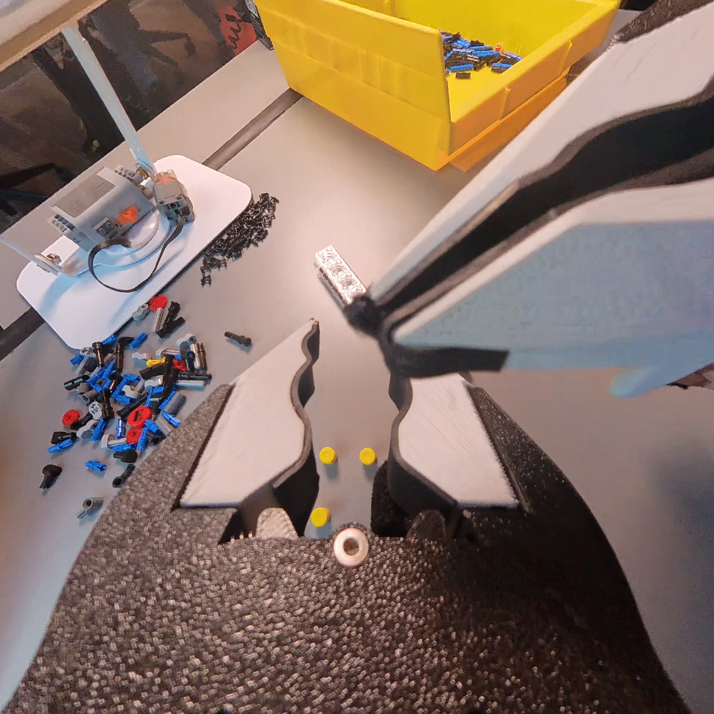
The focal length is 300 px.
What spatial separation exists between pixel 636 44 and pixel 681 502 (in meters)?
0.21

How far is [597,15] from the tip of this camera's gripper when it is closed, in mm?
355

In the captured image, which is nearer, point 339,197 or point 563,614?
point 563,614

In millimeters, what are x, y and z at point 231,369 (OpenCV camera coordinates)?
(-99, 10, 235)

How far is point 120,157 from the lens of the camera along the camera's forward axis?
386mm

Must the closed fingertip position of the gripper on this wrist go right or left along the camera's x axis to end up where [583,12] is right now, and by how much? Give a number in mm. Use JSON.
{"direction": "right", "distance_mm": 206}

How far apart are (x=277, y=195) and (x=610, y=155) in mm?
324

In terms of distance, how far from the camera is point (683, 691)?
13.3 cm

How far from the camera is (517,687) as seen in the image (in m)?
0.04

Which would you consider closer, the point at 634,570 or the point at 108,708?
the point at 108,708

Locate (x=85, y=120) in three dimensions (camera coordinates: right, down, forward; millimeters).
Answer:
(-1307, -1139, 1444)

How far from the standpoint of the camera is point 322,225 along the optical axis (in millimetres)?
283

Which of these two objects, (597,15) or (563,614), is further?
(597,15)

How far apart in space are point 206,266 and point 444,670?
12.31 inches

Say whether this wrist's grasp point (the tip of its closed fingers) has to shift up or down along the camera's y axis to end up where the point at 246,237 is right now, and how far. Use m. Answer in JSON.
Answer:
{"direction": "up", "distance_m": 0.101}

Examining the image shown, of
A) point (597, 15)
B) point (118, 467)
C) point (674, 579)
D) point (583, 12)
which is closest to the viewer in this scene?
point (674, 579)

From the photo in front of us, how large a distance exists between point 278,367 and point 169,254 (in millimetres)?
267

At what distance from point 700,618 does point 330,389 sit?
0.722 ft

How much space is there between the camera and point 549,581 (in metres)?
0.05

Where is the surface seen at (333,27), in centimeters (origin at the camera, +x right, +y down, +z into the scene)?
(-2.0, -28.0, 25.5)

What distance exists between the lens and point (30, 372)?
264 millimetres

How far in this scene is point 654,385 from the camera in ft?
0.22

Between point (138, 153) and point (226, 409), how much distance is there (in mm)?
367

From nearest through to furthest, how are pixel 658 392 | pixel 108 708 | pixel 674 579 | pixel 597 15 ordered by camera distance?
1. pixel 108 708
2. pixel 674 579
3. pixel 658 392
4. pixel 597 15

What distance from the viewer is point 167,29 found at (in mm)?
2131

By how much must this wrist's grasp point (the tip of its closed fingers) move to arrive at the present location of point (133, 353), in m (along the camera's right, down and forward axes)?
(-0.192, 0.011, 0.104)

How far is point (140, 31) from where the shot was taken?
1840mm
